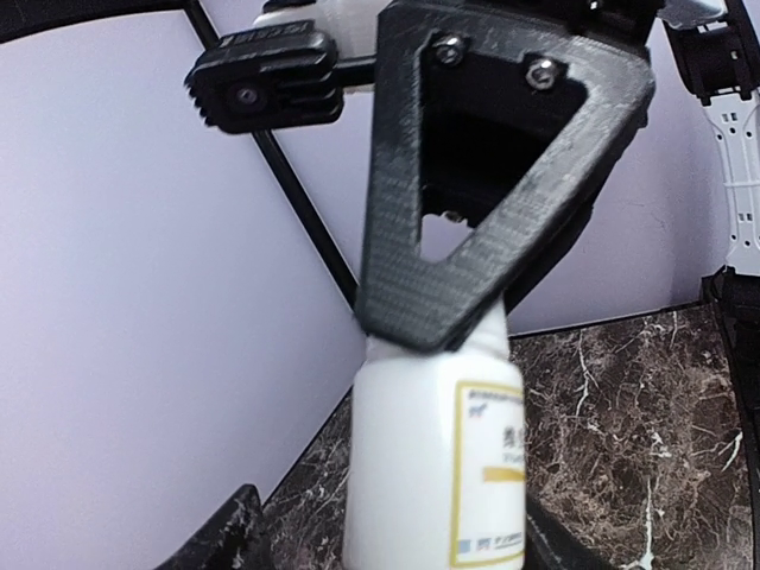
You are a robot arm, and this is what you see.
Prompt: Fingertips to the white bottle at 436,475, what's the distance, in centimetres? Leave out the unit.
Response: 4.5

